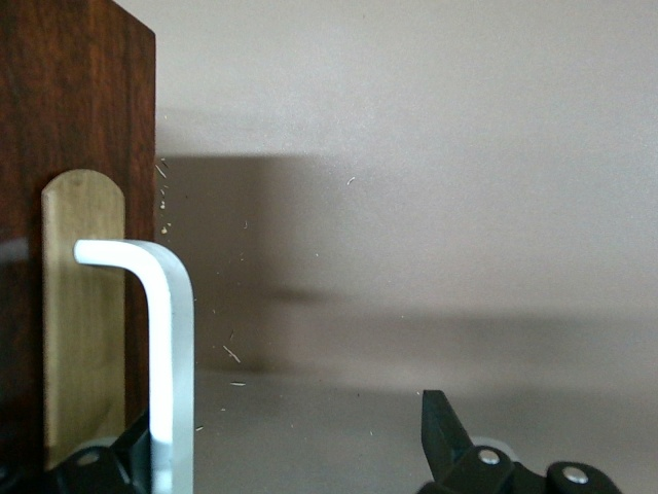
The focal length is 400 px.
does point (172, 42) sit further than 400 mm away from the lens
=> No
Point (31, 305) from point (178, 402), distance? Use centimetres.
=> ~5.1 cm
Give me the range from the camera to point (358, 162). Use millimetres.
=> Around 271 mm.
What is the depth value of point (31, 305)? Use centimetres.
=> 11.5 cm, roughly.
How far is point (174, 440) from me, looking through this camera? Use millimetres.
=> It's 119 mm away.
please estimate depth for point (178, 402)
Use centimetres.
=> Close to 11.8 cm.
